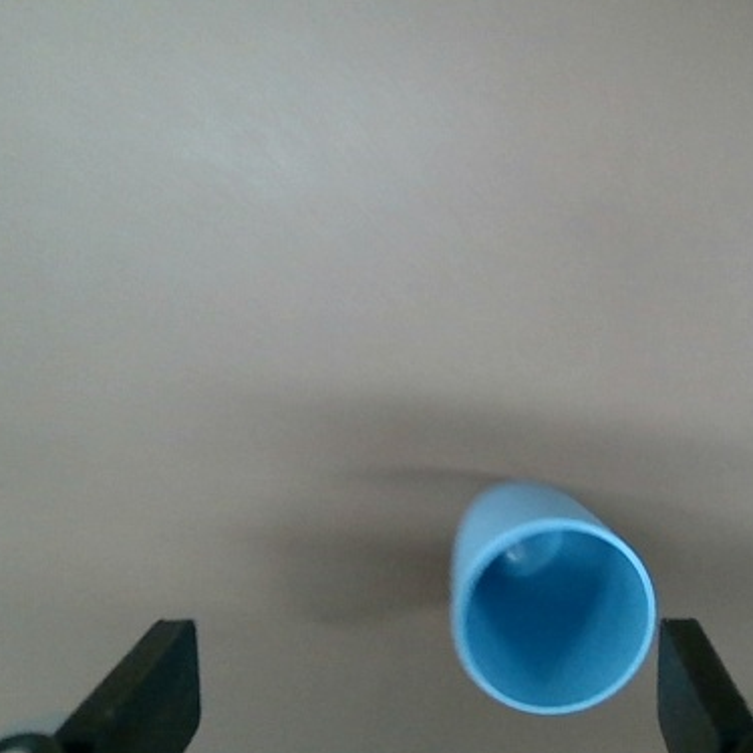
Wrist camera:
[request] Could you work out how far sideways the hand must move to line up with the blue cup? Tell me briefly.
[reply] 43 mm right, roughly.
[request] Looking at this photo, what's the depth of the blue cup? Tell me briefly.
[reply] It's roughly 357 mm from the lens.
